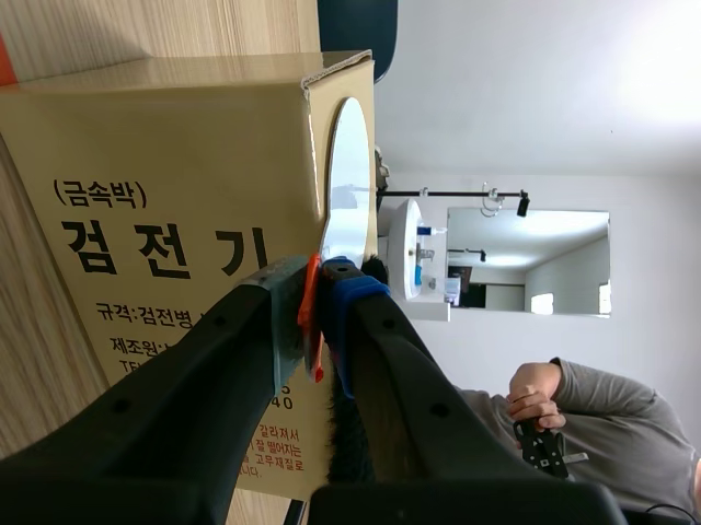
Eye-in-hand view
<question>From where this photo was taken, how far away is the spot at pixel (x=248, y=421)? In millimeters, please. Digits only.</question>
<answer>88</answer>
<question>From where this photo was taken, how far away is the spot at pixel (x=351, y=107)? In millimeters, please. Digits only.</question>
<answer>147</answer>
<question>From where this photo was taken, how far away is the spot at pixel (x=232, y=426)? In millimeters, please. Digits only.</question>
<answer>81</answer>
<question>From where this photo was taken, how far away is the spot at pixel (x=554, y=339)? In millimeters, please. Digits only.</question>
<answer>2326</answer>
<question>From where this photo was taken, how far away is the spot at pixel (x=105, y=39)? In millimeters, please. Digits only.</question>
<answer>175</answer>
<question>From where this photo was taken, how far away is the spot at pixel (x=371, y=296)? In millimeters, please. Digits only.</question>
<answer>101</answer>
<question>In the actual world, the spot at pixel (x=105, y=39) is how far from the spot at pixel (x=248, y=421)? In millimeters, please. Digits only.</question>
<answer>173</answer>
<question>How far off is the spot at pixel (x=29, y=245) from whoever took this picture? In millimeters, please. Digits only.</question>
<answer>145</answer>
